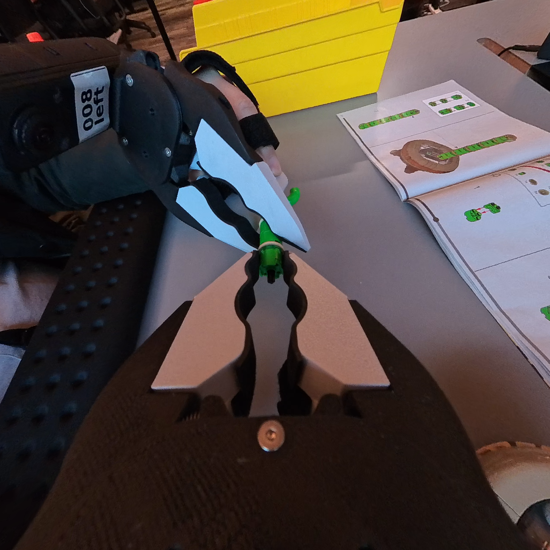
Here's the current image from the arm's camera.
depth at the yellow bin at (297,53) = 30.0 centimeters.
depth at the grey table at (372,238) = 22.8 centimeters.
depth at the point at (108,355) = 18.8 centimeters.
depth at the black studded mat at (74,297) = 22.0 centimeters.
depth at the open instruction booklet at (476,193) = 21.7 centimeters.
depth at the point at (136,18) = 352.0 centimeters.
